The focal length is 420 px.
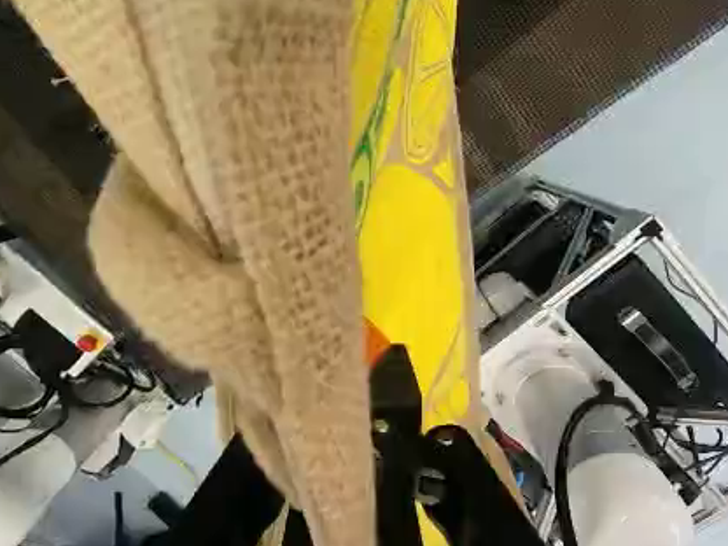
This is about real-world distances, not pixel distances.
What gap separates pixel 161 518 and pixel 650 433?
1.642 metres

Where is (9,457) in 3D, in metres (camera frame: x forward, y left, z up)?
(0.625, 0.546, -0.285)

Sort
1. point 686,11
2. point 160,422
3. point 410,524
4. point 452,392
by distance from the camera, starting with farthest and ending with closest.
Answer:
point 160,422, point 686,11, point 452,392, point 410,524

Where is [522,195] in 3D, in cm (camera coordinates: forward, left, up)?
(108.8, -41.0, 20.2)

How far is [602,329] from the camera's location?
2.269 feet

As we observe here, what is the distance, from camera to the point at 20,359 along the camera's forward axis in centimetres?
83.0

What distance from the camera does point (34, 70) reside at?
47.4cm

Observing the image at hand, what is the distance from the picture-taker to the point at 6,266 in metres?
0.709

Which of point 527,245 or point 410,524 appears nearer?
point 410,524

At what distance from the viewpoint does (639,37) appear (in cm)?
44.2

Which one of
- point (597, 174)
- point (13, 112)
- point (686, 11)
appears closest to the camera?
point (686, 11)

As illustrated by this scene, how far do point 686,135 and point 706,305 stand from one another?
652 mm

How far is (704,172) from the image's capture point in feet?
3.564

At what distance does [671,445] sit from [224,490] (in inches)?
34.38

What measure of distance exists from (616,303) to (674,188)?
2.129 feet

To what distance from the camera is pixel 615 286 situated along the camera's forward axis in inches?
26.58

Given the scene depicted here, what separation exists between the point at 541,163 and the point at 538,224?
0.323 meters

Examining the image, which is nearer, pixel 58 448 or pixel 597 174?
pixel 58 448

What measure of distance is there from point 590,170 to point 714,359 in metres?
0.579

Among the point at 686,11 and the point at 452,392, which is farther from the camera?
the point at 686,11

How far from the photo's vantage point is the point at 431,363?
215 mm

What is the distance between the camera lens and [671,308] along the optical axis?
67.2 cm

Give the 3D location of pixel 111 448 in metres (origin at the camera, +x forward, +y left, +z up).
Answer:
(0.808, 0.495, -0.345)
